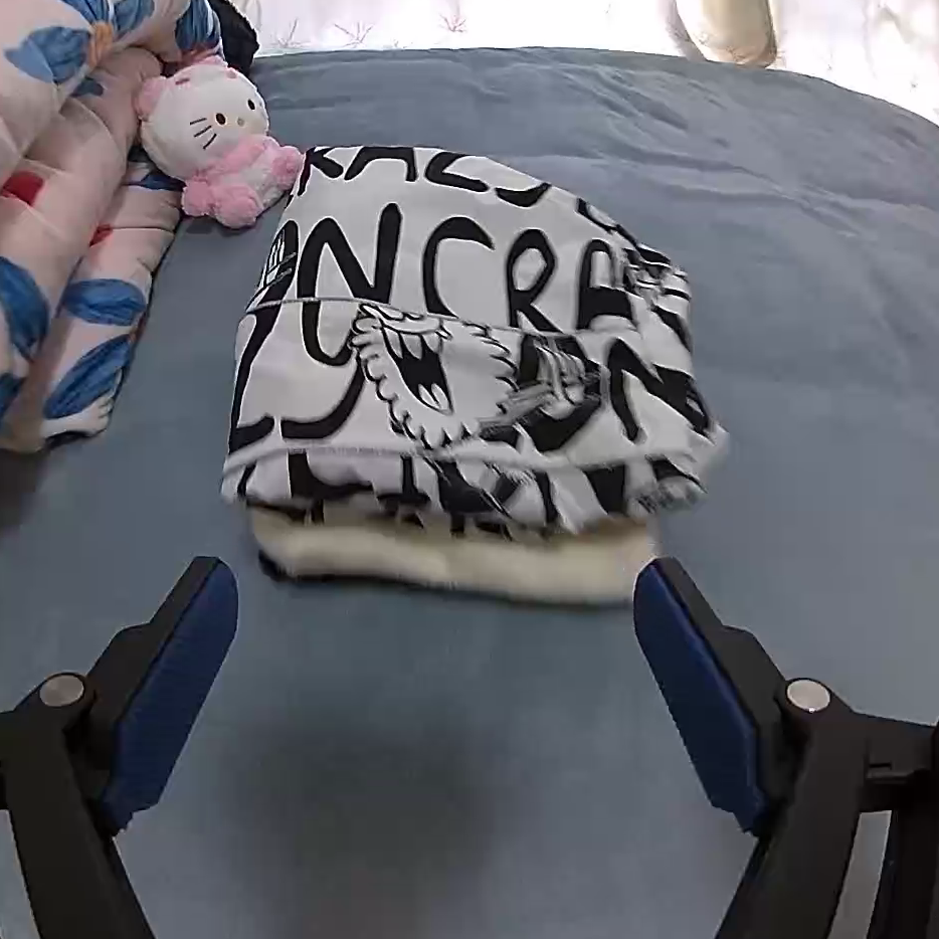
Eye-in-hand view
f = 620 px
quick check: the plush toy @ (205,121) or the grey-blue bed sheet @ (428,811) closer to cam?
grey-blue bed sheet
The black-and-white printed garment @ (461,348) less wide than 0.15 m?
No.
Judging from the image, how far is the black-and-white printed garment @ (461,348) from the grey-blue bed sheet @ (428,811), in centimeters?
29
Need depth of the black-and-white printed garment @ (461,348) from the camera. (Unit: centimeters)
35
